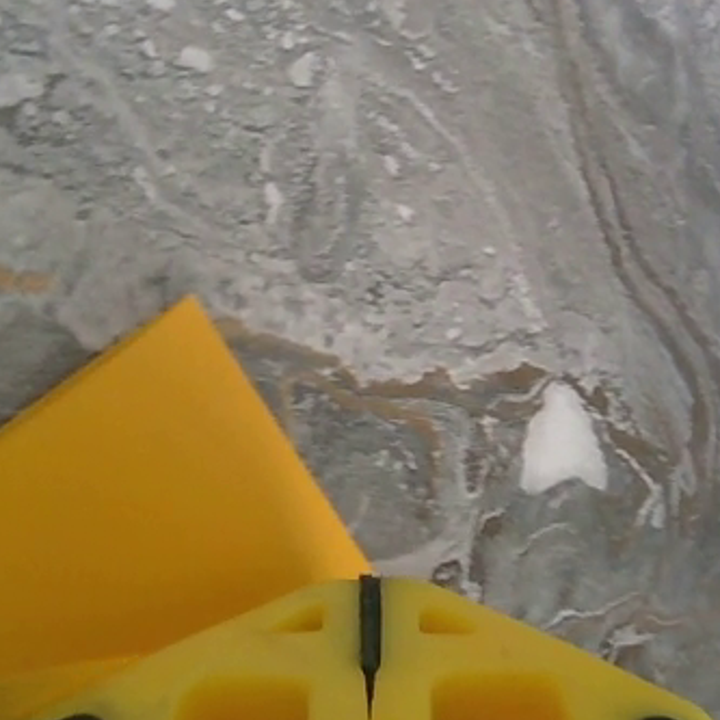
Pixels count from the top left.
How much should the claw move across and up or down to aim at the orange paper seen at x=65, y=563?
Move 3.0 cm to the left and 1.3 cm up to align with the orange paper seen at x=65, y=563.

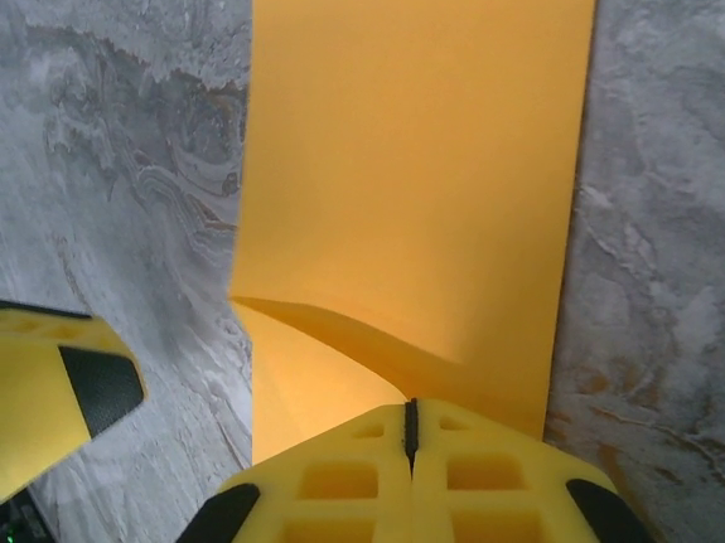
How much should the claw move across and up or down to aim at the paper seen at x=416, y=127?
Move 0.1 cm to the right and 5.0 cm up to align with the paper seen at x=416, y=127.

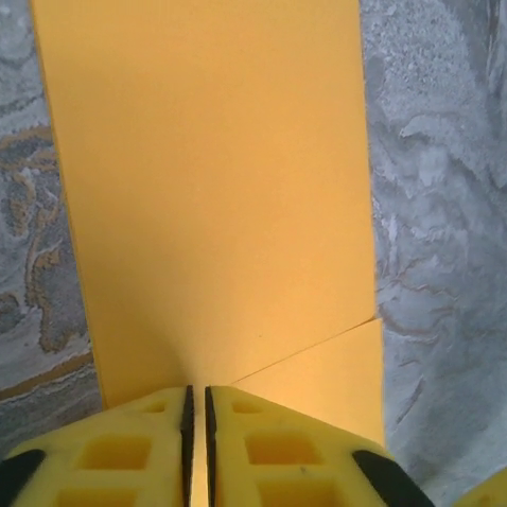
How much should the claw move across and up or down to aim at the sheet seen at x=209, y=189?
Move 0.2 cm to the right and 4.4 cm up to align with the sheet seen at x=209, y=189.

